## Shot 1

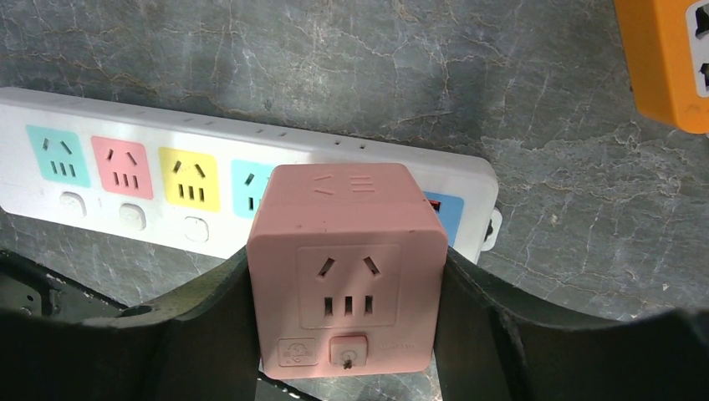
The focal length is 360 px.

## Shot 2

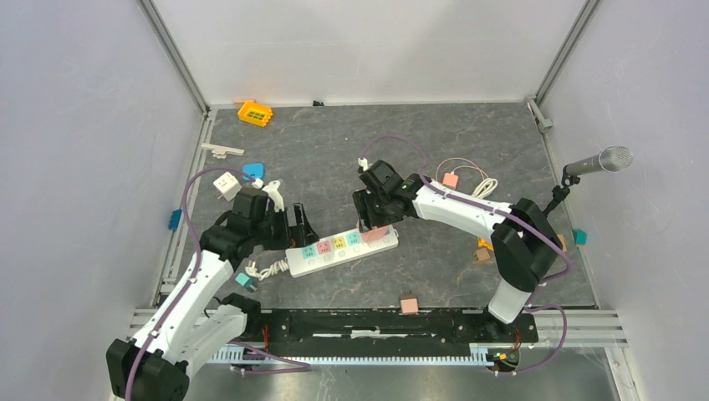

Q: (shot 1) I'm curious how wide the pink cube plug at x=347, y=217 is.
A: 57 mm
